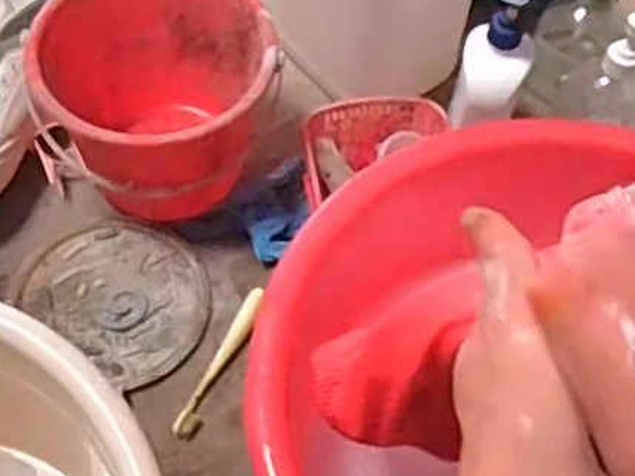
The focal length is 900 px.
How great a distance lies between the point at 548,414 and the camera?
0.26m

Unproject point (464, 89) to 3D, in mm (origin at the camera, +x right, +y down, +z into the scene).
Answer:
(130, -131, 802)

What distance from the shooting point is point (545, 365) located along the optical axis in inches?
10.67

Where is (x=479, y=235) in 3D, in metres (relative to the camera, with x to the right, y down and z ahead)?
(0.058, -0.001, 0.325)

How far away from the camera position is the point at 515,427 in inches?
10.32

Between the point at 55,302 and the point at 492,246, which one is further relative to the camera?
the point at 55,302

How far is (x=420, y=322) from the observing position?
347 mm

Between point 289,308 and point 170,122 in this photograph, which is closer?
point 289,308

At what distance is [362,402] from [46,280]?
491 mm

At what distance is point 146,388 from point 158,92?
0.28 meters

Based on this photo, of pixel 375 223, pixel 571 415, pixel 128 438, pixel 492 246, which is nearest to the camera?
pixel 571 415

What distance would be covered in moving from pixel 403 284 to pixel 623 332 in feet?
0.74

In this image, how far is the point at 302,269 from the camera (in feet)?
1.55

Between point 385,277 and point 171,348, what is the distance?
0.33 metres

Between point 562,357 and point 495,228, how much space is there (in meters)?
0.07

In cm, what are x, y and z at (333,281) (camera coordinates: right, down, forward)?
(0.9, 2.3, 47.6)

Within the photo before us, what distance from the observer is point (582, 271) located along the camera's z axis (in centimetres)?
27.3

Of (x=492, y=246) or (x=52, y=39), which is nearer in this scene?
(x=492, y=246)

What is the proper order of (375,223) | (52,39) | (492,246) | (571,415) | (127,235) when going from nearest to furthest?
1. (571,415)
2. (492,246)
3. (375,223)
4. (52,39)
5. (127,235)

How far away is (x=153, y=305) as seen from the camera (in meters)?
0.79

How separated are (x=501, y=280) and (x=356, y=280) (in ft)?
0.59

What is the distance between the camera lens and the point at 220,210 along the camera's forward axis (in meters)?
0.85

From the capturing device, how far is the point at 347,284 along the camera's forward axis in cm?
47.9
